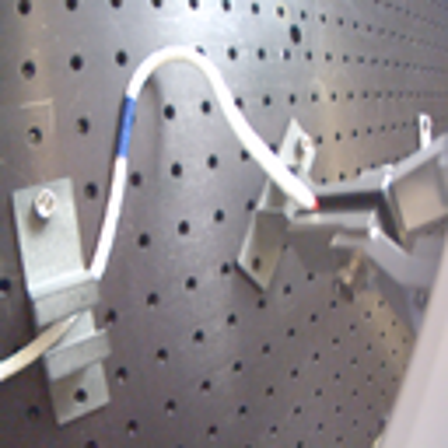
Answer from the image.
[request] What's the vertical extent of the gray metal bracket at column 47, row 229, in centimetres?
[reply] About 3.0 cm.
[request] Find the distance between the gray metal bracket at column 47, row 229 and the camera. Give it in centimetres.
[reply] About 16.1 cm.
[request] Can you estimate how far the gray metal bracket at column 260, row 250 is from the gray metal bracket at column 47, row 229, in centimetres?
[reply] About 13.5 cm.
